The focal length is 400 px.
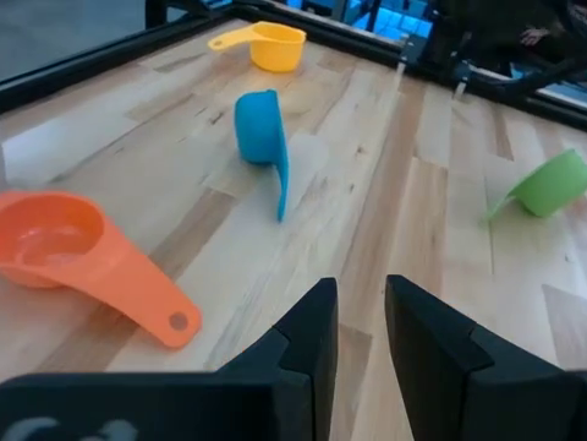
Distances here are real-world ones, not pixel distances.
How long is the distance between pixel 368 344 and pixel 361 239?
100 millimetres

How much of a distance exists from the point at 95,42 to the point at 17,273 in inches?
109.98

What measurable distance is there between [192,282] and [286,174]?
0.383 ft

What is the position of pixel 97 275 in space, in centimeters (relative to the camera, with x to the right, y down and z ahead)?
(-10.8, 3.0, 22.6)

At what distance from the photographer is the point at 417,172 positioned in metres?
0.426

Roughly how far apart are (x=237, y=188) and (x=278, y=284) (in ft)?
0.360

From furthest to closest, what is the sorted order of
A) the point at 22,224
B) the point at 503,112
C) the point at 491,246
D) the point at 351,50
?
the point at 351,50, the point at 503,112, the point at 491,246, the point at 22,224

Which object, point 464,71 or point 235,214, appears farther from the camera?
point 464,71

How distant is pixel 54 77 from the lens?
0.409 meters

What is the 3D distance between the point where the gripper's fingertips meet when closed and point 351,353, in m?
0.149

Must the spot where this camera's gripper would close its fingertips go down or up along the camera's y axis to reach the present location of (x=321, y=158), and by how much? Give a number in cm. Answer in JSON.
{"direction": "up", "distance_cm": 8.4}

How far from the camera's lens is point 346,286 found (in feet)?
0.934

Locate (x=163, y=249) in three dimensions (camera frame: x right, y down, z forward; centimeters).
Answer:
(-9.0, 2.0, 28.2)

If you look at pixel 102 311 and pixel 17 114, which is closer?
pixel 102 311

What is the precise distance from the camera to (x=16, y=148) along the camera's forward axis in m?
0.335

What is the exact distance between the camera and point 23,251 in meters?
0.247

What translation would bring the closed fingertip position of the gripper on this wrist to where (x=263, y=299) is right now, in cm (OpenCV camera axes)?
(-3.8, 3.2, 15.5)

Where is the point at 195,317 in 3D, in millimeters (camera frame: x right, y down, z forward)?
(-58, 58, 239)

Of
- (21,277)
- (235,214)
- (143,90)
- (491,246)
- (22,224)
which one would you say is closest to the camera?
(21,277)

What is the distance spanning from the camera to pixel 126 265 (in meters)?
0.235

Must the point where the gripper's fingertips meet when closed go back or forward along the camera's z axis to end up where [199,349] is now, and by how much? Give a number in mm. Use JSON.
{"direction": "forward", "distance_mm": 121}

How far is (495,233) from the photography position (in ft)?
1.202

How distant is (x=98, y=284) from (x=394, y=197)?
26.4cm

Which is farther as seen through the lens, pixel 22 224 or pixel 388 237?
pixel 388 237

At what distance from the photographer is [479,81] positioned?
0.660 m

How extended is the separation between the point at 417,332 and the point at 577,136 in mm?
727

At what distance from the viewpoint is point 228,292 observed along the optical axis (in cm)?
26.3
